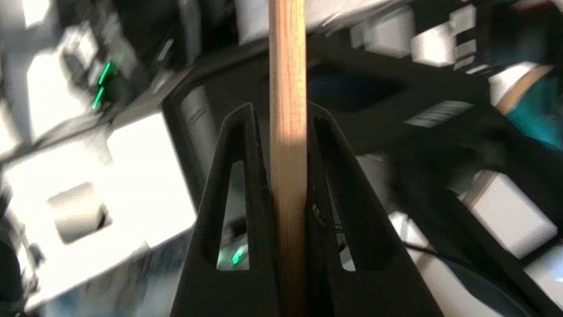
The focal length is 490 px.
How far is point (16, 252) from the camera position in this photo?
17.52 inches

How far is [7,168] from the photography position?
1.367ft

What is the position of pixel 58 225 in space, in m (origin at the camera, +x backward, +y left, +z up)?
(-0.456, 0.220, -0.066)

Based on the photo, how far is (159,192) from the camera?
493mm

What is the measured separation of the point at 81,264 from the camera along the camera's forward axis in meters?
0.48

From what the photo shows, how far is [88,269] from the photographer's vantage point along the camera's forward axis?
488 mm

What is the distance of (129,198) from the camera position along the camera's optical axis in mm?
480

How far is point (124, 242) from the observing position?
0.50m

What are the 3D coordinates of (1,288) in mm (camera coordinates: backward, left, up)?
(-394, 241, -112)

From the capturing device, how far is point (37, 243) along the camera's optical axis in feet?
1.48

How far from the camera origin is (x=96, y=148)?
17.57 inches
